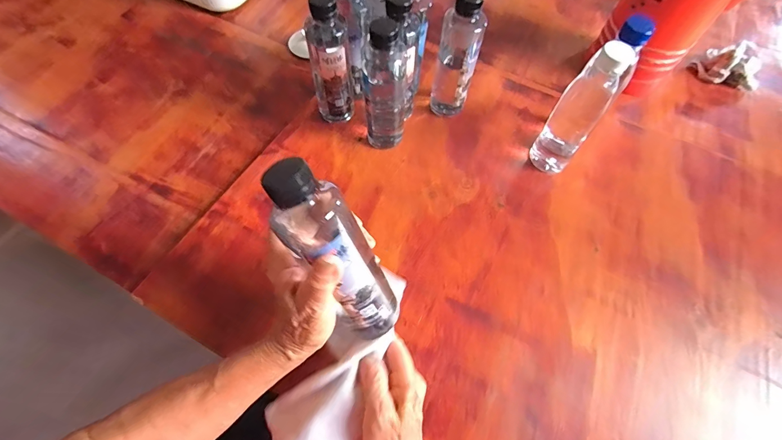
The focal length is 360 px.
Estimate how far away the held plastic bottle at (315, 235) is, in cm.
27.7
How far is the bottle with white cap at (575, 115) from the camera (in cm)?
45.1
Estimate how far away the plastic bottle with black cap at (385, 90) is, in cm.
46.8
